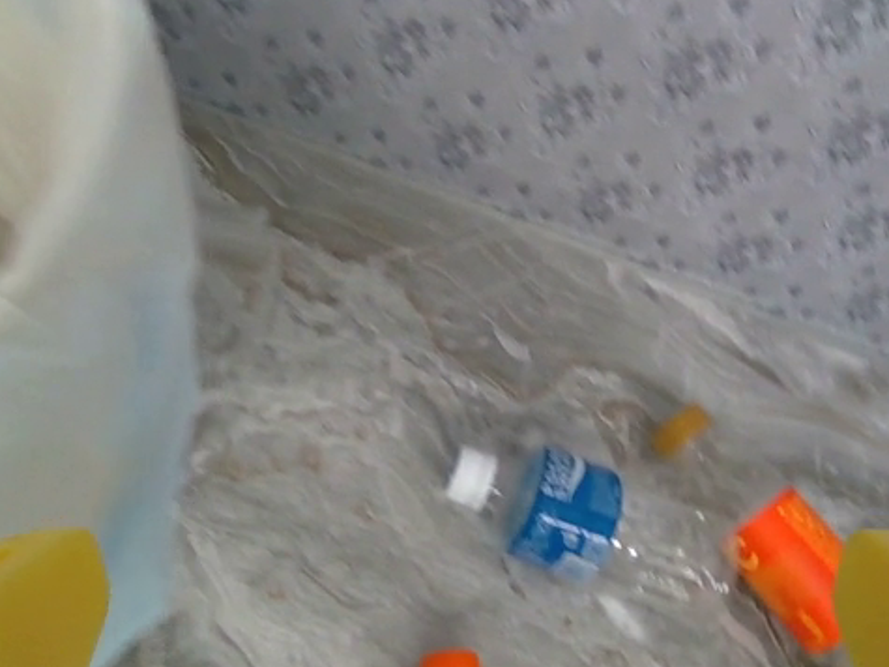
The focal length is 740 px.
How far away from the viewer does the white cap at (476,471) sit? Answer in a sentence.
It's roughly 39.5 cm from the lens.
Can you tell me how I should move the hand, sideways, vertically and forward or back, to get to the white bag liner at (10,92)? Answer in a sentence.
It's 15.7 cm left, 2.7 cm up and 18.3 cm forward.
Tell me the sideways offset of the white cap at (476,471) relative to the end effector. Tell me briefly.
For the white cap at (476,471): 0.5 cm right.
